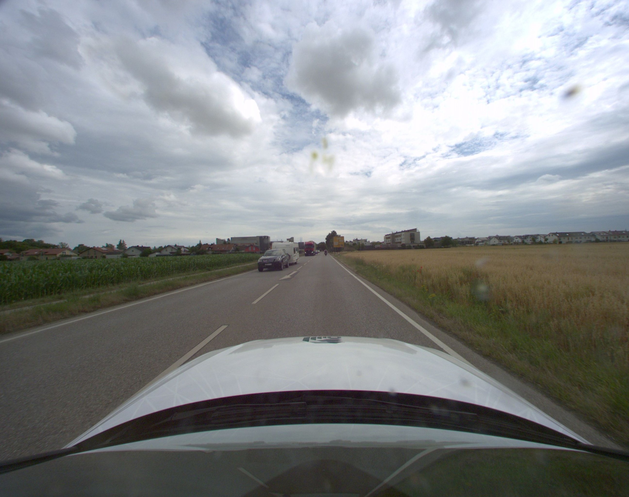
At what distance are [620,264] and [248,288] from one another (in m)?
12.5

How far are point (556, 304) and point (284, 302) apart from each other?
5807mm

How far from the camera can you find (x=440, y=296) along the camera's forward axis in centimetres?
666

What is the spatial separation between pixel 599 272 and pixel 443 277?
3.43 m

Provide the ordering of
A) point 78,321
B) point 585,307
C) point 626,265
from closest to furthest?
point 585,307 < point 78,321 < point 626,265

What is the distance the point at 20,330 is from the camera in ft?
16.6

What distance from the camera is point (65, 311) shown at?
6.20m

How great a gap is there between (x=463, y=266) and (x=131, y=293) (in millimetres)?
11662

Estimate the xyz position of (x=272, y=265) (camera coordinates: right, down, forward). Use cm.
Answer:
(-373, 147, 1883)

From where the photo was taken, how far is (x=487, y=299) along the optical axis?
5.77 m

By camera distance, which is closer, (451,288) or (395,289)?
(451,288)

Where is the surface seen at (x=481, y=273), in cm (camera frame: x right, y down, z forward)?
(499, 80, 723)

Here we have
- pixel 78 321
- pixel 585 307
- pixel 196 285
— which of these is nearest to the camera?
pixel 585 307

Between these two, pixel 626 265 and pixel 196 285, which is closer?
pixel 626 265

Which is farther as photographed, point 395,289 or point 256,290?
point 256,290

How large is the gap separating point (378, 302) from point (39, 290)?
1532cm

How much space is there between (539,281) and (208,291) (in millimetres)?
10119

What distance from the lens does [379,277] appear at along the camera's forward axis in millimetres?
11849

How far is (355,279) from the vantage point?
38.1 feet

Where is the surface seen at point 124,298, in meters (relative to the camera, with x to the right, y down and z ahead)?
(-6.51, 1.70, 7.87)

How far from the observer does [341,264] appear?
918 inches

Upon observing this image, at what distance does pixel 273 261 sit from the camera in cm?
1889

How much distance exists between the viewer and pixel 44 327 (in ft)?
17.3
